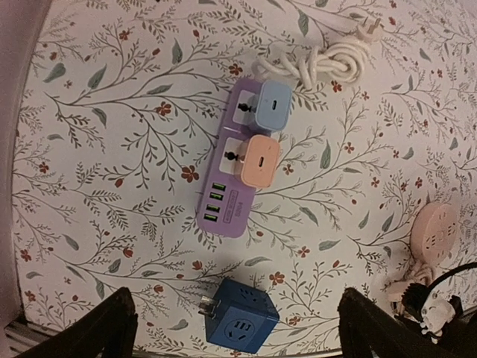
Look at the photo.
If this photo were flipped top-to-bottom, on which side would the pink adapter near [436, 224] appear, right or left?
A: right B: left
A

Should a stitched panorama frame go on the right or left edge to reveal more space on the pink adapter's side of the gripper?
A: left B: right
B

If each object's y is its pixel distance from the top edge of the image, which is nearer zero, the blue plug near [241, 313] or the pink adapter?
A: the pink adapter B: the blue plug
A

